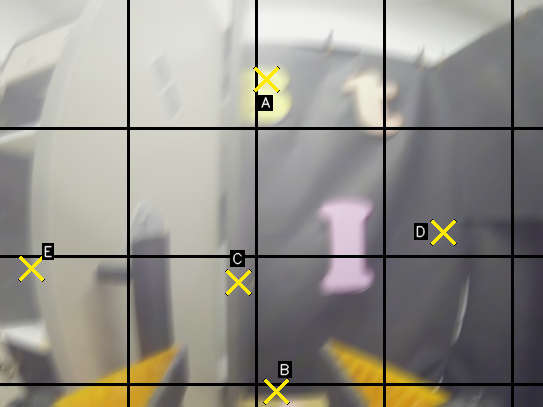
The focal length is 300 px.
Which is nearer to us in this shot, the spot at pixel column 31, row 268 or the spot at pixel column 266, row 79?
spot at pixel column 31, row 268

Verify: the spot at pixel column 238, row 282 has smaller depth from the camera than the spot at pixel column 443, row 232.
Yes

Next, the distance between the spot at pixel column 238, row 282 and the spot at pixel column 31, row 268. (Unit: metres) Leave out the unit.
0.549

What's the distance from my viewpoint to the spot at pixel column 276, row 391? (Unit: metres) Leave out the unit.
0.817

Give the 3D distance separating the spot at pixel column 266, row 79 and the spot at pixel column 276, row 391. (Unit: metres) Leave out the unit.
1.245

